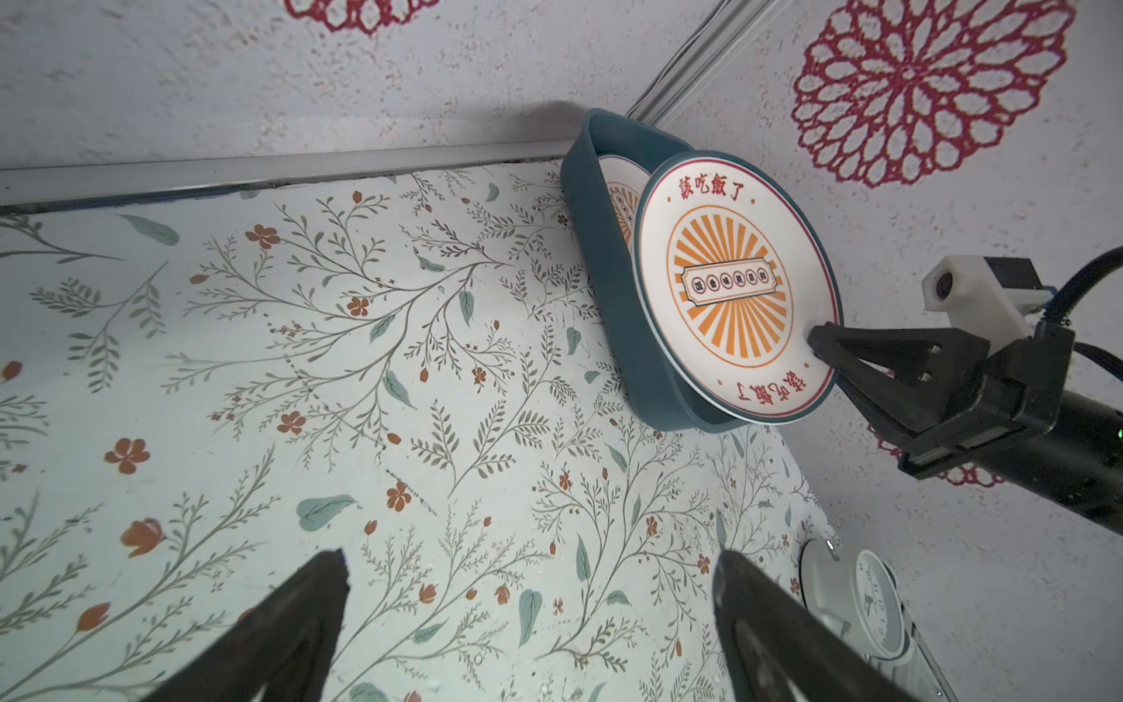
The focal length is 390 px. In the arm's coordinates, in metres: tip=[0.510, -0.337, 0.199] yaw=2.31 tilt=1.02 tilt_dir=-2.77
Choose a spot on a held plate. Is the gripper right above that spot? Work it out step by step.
Held plate: pixel (729, 285)
Spot straight below the gripper: (365, 561)
Offset right in the image ≈ 0.183 m
Offset up in the image ≈ 0.159 m
Image right, in the arm's axes = (cos(yaw), sin(yaw)) = (cos(2.31), sin(2.31)) = (-0.674, 0.739)
Image up, in the arm's axes = (-sin(yaw), cos(yaw)) = (-0.739, -0.674)
Move = offset right · image right + offset up · image up = 0.183 · (-0.674, 0.739) + 0.159 · (-0.739, -0.674) = (-0.241, 0.028) m
Goal = tip + move = (0.510, -0.337) + (-0.241, 0.028) = (0.269, -0.309) m
Distance to move = √((-0.241)² + 0.028²) = 0.243 m
Lined up (within 0.02 m)? 0.243 ≥ 0.02, so no
